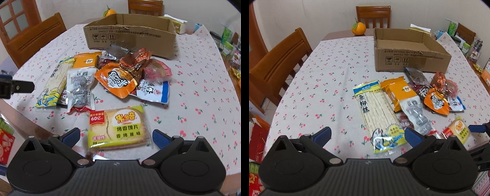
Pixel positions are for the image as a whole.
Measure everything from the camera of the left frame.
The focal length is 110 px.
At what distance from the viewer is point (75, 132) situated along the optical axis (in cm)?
11.5

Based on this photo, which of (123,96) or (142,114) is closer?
(142,114)

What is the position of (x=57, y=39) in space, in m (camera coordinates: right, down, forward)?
(-0.293, -0.312, 0.433)

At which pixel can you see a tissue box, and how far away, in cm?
(179, 25), 35.8 cm

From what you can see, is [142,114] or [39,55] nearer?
[142,114]

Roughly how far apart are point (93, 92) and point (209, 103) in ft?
0.808

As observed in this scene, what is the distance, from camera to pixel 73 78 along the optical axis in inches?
8.16

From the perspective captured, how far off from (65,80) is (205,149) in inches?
10.30

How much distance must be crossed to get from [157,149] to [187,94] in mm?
130

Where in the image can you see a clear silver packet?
(80, 89)

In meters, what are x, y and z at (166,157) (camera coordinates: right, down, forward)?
(0.032, 0.035, 0.061)

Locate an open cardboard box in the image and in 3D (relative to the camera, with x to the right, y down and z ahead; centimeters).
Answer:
(129,35), at (3.2, -17.2, 24.4)

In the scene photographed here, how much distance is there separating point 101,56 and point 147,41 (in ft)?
0.404

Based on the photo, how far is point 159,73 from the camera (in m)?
0.192

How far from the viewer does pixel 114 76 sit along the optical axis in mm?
207

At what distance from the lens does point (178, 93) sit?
19.9cm

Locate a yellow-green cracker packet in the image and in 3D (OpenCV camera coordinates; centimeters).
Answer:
(119, 128), at (0.3, 3.3, 14.8)

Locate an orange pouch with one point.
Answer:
(117, 79)

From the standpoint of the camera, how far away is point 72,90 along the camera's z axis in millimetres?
196

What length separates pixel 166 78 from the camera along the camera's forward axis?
198 millimetres

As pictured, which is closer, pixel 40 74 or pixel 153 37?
pixel 153 37

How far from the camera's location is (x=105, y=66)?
0.209 meters
